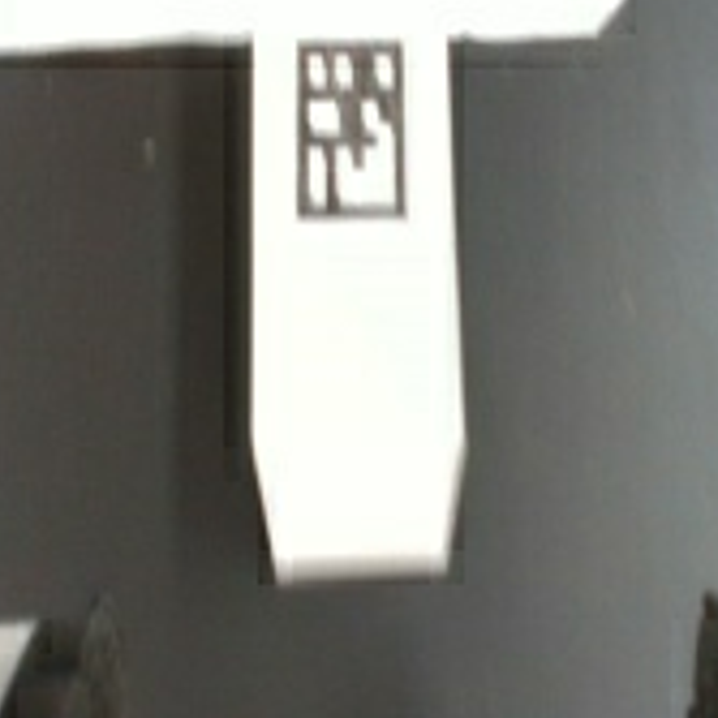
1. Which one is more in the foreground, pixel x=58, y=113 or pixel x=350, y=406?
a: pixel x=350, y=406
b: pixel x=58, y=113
a
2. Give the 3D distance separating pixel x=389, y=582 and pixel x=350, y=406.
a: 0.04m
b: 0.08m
a
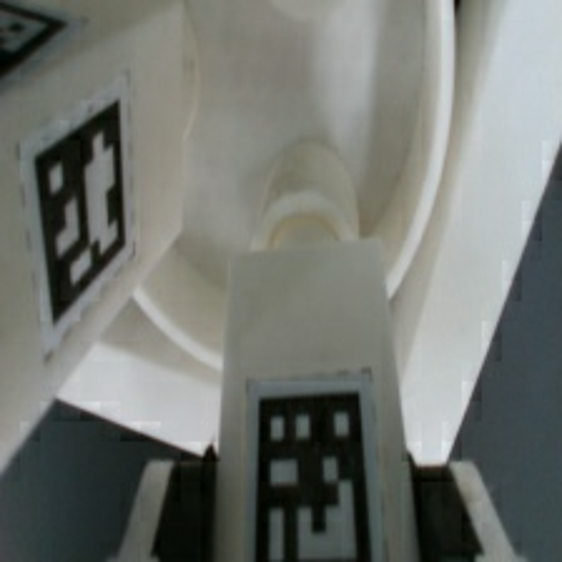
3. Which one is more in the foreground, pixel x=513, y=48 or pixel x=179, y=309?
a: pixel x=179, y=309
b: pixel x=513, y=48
b
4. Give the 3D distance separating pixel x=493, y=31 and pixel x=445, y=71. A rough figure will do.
0.01m.
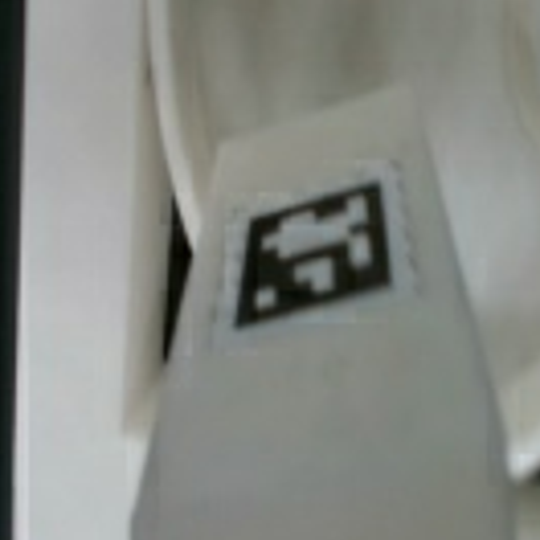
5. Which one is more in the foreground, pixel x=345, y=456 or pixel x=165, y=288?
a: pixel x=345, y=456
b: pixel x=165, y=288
a
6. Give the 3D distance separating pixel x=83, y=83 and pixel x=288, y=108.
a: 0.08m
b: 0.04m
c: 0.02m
b
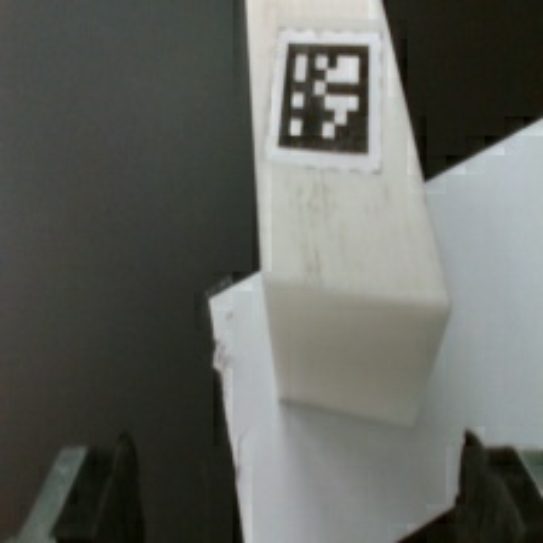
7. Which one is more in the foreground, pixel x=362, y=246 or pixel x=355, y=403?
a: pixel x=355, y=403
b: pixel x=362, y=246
b
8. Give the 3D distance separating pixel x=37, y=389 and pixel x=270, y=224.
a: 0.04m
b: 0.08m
b
